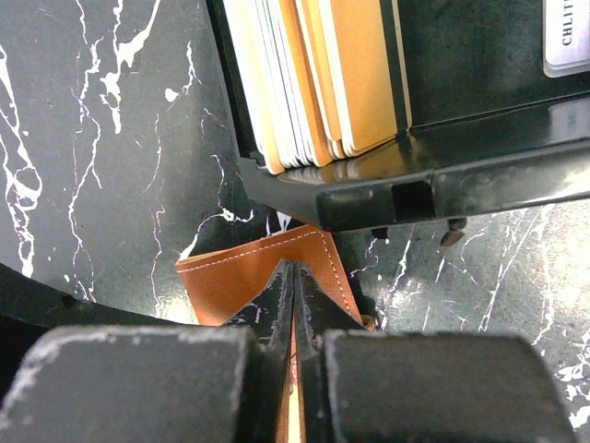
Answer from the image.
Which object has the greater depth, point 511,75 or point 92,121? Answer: Point 92,121 is more distant.
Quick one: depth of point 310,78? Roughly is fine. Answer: Roughly 0.08 m.
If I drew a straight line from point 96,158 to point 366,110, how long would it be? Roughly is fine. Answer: approx 0.15 m
